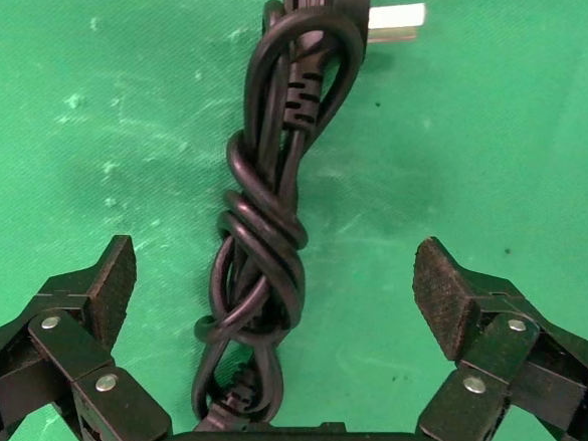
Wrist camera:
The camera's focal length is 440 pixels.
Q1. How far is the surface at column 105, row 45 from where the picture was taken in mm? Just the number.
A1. 164

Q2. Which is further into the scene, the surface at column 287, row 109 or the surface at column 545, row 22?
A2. surface at column 545, row 22

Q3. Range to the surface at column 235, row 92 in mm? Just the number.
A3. 173

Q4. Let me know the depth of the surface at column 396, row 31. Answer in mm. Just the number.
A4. 173

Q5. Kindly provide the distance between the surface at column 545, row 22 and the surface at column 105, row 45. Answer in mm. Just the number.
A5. 170

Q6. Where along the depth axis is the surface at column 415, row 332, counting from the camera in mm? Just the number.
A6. 206

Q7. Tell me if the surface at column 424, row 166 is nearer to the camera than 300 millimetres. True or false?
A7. true

